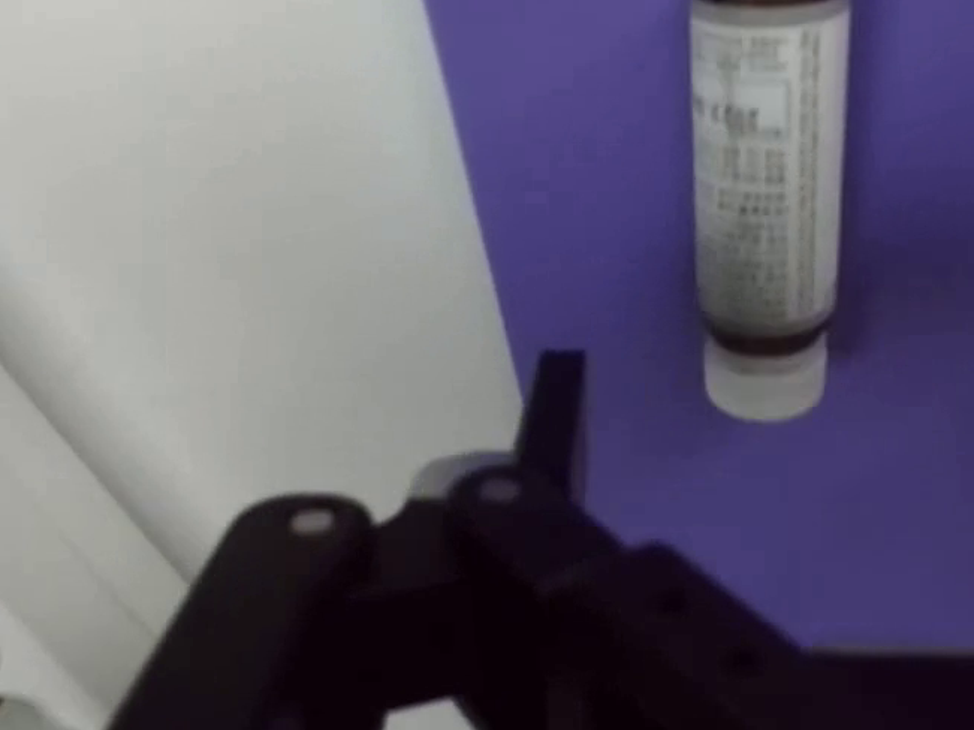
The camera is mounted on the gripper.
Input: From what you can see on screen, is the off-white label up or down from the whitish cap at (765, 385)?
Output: up
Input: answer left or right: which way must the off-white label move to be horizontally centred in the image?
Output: left
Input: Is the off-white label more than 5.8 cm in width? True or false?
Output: false
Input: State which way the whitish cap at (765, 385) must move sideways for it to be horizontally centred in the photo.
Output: left
